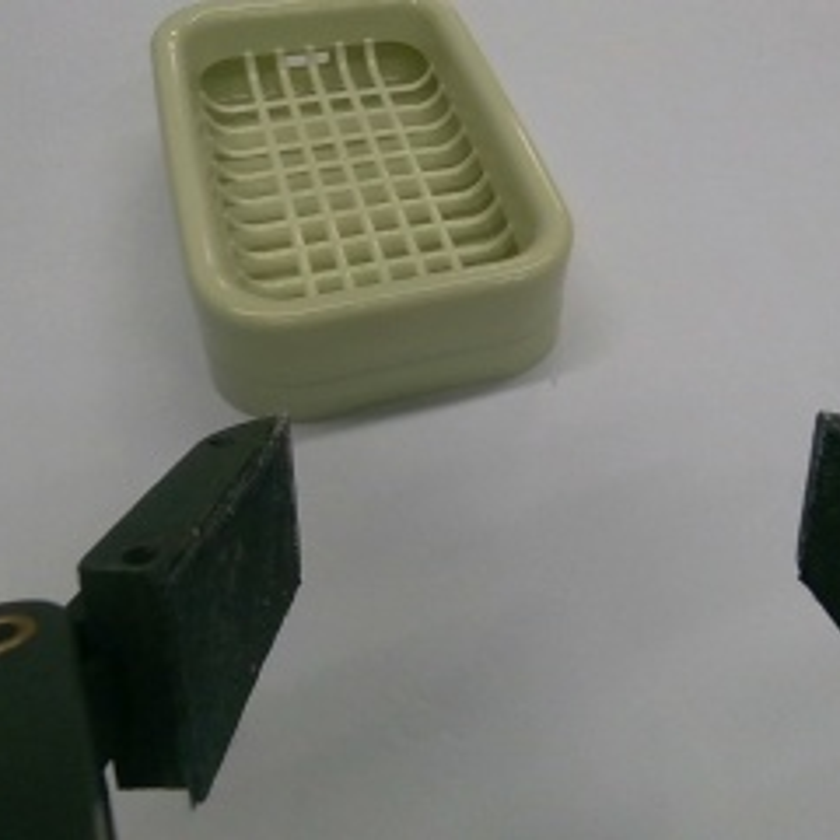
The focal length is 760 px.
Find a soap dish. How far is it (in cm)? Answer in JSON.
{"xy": [376, 222], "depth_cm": 19.4}
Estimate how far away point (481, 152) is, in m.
0.196
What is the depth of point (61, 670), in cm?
6.1
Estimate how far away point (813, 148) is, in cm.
24.4
